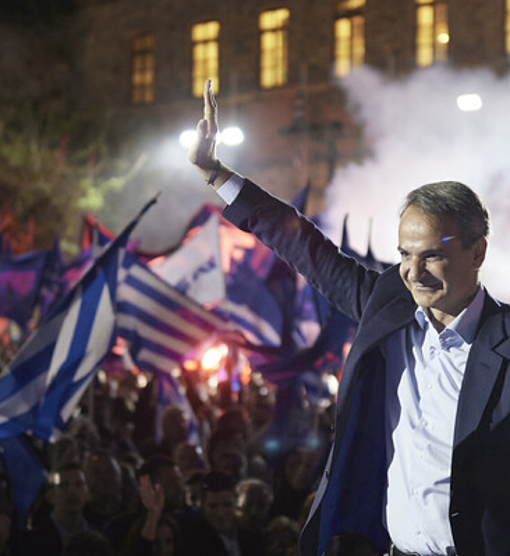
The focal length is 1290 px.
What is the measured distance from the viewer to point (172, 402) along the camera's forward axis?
12917 millimetres

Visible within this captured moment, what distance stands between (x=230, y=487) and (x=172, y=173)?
102ft

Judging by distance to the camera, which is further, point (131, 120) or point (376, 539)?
point (131, 120)

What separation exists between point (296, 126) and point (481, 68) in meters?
9.66

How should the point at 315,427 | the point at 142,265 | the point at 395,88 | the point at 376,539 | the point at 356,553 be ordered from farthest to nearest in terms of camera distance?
1. the point at 395,88
2. the point at 315,427
3. the point at 142,265
4. the point at 356,553
5. the point at 376,539

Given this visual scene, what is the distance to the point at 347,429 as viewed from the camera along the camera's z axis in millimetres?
3615

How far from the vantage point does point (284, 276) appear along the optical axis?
1388 centimetres

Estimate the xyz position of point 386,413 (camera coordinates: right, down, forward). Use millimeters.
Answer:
(371, 382, 3660)

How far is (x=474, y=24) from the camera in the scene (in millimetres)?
32958

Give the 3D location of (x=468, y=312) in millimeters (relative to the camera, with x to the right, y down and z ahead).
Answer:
(575, 94, 3503)

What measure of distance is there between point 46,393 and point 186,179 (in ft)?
95.2

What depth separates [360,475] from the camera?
3647 millimetres

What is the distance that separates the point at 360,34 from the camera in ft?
116

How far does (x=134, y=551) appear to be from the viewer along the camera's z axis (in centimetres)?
681

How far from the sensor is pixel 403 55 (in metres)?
34.2

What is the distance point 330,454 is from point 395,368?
30 centimetres

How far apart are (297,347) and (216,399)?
10.6 feet

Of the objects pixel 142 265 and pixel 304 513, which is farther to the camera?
pixel 142 265

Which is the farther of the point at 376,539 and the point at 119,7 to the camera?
the point at 119,7

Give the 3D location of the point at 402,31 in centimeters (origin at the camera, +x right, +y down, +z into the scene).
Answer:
(388, -652, 3425)

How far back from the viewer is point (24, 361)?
8901 mm

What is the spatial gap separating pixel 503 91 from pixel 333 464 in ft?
93.8

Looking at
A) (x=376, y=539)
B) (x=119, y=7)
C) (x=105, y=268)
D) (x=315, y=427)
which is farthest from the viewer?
(x=119, y=7)
